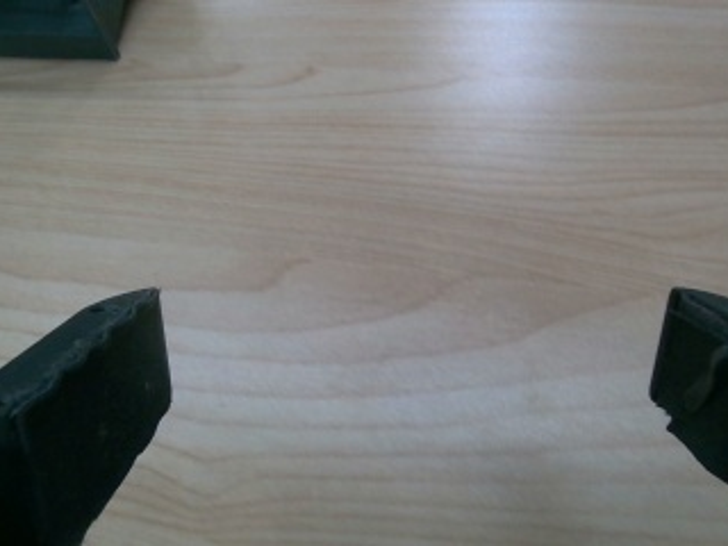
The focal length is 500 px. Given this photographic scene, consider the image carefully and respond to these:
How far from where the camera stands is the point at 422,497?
0.128 metres

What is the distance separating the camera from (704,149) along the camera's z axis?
0.178 m

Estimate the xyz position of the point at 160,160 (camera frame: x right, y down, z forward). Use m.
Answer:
(-0.080, -0.044, 0.194)

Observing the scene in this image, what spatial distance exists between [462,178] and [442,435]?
0.091m

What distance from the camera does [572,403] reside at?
137 mm

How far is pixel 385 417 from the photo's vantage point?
139mm

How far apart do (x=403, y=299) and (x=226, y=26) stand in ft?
0.552

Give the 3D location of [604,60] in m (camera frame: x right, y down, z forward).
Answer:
(0.100, -0.089, 0.205)

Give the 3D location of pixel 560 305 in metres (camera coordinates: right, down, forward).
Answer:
(0.061, 0.010, 0.152)

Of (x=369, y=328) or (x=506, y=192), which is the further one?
(x=506, y=192)

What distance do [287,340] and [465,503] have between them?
68 mm

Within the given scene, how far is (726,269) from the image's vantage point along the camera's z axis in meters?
0.154

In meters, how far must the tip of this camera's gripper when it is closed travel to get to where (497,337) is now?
0.049

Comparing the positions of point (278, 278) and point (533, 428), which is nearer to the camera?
point (533, 428)

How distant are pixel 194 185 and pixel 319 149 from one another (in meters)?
0.049

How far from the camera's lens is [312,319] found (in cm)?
15.5

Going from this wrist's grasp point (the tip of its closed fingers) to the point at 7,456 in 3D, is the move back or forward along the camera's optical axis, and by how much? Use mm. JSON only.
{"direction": "back", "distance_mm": 57}

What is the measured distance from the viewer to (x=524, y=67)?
0.206m

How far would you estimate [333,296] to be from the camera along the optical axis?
15.9 centimetres

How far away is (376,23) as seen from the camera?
228mm

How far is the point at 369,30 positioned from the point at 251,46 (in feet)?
0.179

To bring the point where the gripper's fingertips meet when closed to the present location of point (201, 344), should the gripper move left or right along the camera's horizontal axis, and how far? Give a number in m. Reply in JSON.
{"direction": "left", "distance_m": 0.060}

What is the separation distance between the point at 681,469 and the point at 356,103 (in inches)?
6.53

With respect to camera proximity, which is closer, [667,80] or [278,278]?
[278,278]

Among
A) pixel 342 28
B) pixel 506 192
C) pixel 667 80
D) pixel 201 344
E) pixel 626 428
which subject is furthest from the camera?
pixel 342 28

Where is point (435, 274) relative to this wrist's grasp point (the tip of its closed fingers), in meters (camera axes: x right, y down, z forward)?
(0.014, -0.006, 0.048)

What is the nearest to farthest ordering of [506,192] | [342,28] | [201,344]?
[201,344] < [506,192] < [342,28]
